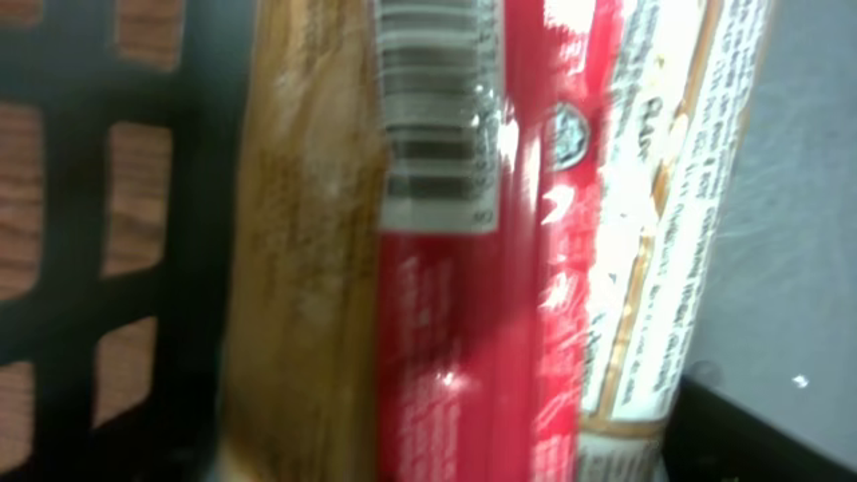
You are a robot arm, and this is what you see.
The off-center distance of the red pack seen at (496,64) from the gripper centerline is 0.8 centimeters right.
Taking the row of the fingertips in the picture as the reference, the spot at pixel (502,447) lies below it.
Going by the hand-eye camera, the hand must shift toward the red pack up.
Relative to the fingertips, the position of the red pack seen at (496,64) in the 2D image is higher.
